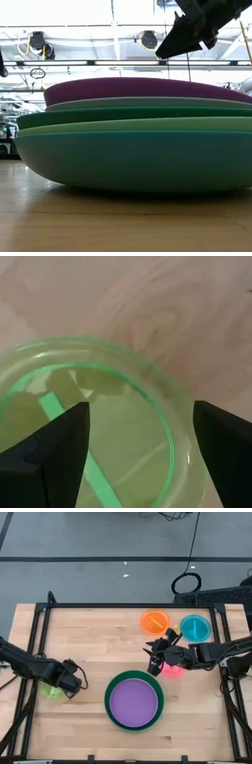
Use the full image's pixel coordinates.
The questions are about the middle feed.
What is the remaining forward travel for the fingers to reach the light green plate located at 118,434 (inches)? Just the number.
1.6
